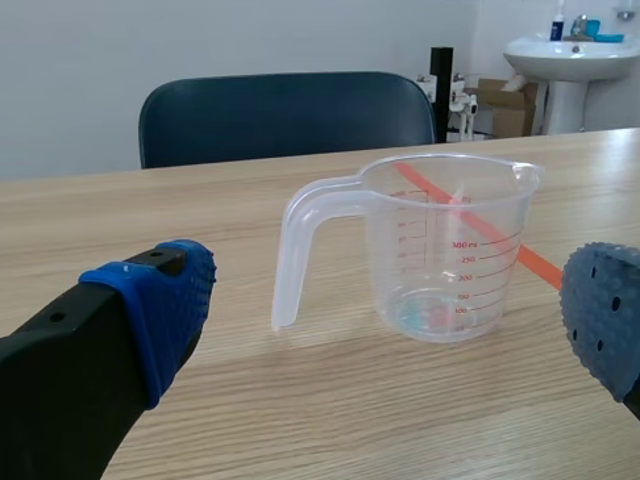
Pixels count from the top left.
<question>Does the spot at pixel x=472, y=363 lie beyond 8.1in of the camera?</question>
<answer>yes</answer>
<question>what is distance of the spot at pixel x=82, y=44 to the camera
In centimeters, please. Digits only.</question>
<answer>170.1</answer>
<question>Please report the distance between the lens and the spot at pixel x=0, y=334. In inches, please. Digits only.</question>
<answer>11.8</answer>
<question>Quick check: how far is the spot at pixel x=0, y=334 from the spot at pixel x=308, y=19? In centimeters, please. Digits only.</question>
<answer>200.2</answer>
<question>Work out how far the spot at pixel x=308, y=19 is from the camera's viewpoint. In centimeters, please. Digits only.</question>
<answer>207.4</answer>
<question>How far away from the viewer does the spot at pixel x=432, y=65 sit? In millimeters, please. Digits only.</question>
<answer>1979</answer>
